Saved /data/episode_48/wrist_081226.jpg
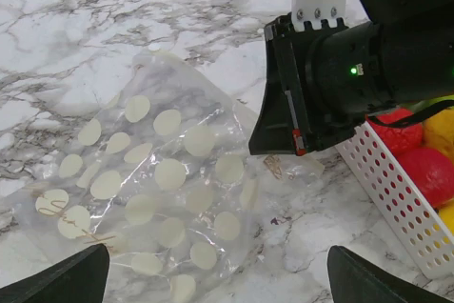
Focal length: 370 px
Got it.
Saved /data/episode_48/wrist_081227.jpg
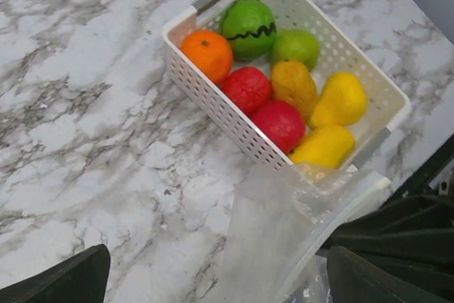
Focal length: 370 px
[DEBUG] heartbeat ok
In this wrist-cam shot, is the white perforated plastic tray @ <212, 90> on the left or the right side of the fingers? left
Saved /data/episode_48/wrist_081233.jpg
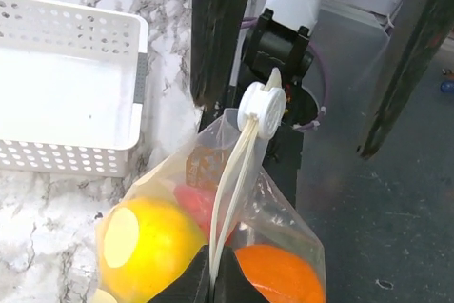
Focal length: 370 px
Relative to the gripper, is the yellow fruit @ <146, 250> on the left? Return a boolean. true
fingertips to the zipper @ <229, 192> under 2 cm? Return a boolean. false
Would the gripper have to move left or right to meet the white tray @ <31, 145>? left
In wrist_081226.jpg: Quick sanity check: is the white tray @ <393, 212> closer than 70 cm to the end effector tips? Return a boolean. true
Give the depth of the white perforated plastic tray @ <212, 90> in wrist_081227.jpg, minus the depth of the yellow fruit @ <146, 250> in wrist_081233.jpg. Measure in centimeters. 29.8
